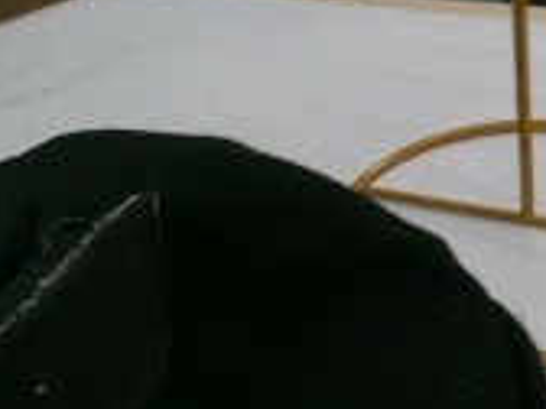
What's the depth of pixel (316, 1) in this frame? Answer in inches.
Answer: 22.7 inches
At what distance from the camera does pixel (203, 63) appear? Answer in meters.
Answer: 0.498 meters
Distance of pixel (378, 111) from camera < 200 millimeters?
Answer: No
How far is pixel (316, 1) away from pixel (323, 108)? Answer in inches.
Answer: 8.5 inches
